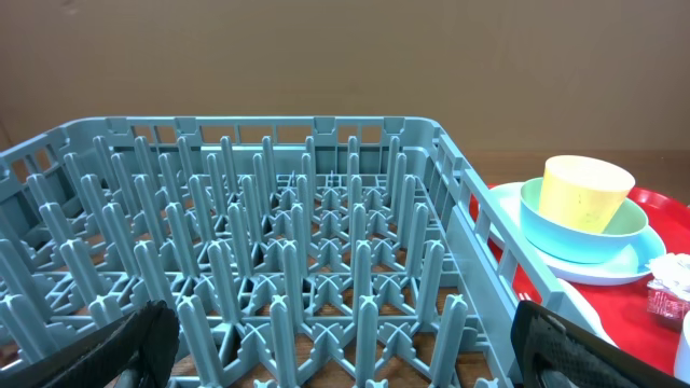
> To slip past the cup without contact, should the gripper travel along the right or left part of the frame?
left
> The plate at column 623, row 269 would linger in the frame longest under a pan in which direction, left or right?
right
